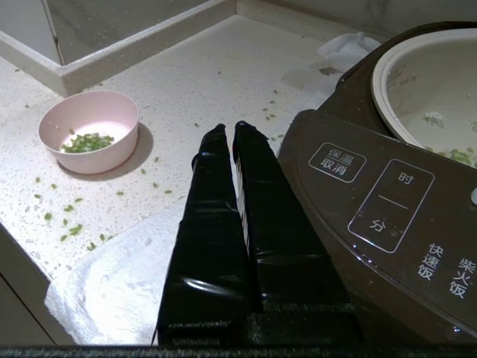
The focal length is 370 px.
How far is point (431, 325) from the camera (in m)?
0.120
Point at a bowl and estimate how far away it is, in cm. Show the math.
Pixel: (96, 111)
Endpoints: (38, 132), (138, 132)
Apparent size = 138 - 38 = 100 px
Physical size ≈ 12.1 cm
Depth = focal length * physical size / apparent size = 370 * 12.1 / 100 = 44.8 cm
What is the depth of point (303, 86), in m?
0.557
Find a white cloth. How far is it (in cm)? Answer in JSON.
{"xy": [104, 298], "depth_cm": 31.5}
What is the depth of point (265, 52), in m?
0.636
